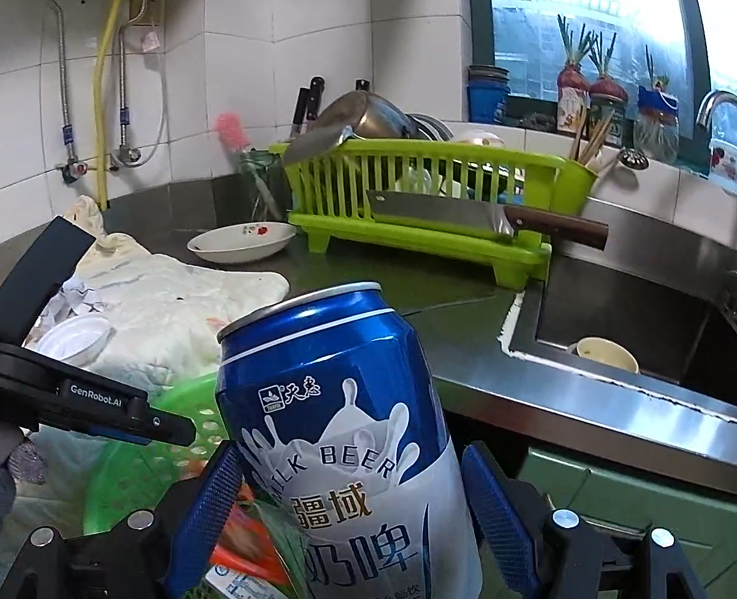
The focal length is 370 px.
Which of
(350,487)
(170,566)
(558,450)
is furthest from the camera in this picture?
(558,450)

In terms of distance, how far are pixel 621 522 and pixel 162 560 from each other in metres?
0.372

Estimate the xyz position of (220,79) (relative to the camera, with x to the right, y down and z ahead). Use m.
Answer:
(-0.317, -0.506, 0.677)

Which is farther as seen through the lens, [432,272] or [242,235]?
[242,235]

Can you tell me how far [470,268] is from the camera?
52.4 cm

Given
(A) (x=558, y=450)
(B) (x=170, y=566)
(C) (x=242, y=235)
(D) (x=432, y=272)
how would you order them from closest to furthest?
(B) (x=170, y=566) → (A) (x=558, y=450) → (D) (x=432, y=272) → (C) (x=242, y=235)

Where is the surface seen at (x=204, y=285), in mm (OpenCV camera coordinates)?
(-207, -23, 440)

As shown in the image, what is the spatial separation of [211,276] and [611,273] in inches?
26.33

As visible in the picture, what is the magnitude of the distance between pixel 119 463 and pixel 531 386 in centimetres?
35.2

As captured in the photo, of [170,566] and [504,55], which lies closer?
[170,566]

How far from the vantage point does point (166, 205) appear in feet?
2.581

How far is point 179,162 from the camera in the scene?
2.512ft

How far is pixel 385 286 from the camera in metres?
0.456

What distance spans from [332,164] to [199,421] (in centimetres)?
37.2

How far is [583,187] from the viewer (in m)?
0.486

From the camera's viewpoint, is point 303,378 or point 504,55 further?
point 504,55

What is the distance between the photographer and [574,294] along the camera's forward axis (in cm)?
47.1

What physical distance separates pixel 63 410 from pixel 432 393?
14.6 centimetres

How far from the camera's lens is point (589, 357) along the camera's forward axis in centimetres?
32.3

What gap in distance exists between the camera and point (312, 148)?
1.532ft

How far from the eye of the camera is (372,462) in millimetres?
86

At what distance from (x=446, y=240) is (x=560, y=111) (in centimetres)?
47.0

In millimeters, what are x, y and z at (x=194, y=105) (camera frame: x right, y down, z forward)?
(-374, -447, 678)
